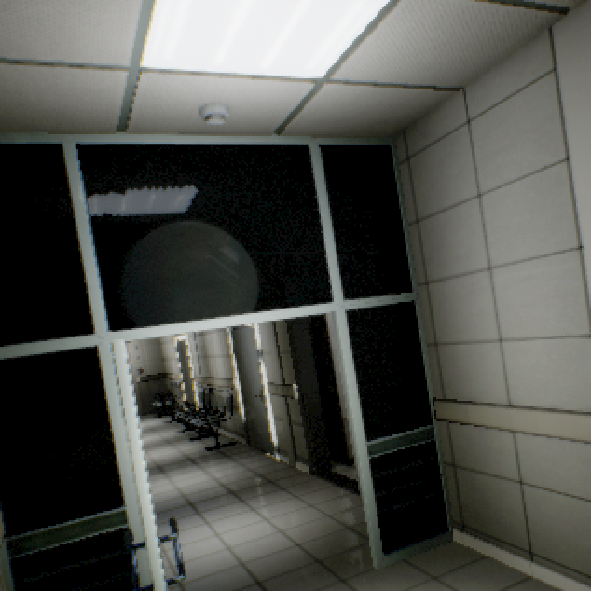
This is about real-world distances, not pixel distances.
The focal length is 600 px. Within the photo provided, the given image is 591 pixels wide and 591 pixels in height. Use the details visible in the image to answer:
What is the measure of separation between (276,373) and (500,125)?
18.4 feet

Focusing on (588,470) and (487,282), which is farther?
(487,282)

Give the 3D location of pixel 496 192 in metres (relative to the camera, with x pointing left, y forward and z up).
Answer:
(-1.30, 3.68, 0.65)

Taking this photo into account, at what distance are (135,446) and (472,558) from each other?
2658 mm

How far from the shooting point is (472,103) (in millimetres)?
3819

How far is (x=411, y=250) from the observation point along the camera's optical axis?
4.74 metres

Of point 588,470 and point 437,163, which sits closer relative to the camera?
point 588,470

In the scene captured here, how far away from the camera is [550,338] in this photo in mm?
3336

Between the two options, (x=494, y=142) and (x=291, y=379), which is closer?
(x=494, y=142)

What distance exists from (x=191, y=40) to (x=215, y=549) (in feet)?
14.5

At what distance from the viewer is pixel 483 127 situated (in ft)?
12.3

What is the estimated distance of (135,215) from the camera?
4148 mm

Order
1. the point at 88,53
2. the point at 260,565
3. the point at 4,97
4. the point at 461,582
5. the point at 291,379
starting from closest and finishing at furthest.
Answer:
the point at 88,53
the point at 4,97
the point at 461,582
the point at 260,565
the point at 291,379

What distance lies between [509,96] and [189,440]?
34.6 feet

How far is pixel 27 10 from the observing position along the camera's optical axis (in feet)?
8.74

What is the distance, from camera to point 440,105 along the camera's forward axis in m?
4.15

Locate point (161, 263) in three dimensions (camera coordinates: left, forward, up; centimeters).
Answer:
(82, 416, 19)

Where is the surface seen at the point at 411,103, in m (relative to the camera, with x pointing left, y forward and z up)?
(-0.81, 4.05, 1.29)

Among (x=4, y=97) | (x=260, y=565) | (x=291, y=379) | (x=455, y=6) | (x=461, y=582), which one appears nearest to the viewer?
(x=455, y=6)

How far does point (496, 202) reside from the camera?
3.69m

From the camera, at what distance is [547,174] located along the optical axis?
3.24 m

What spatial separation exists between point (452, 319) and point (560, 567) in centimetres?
185

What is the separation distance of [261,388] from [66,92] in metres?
6.47
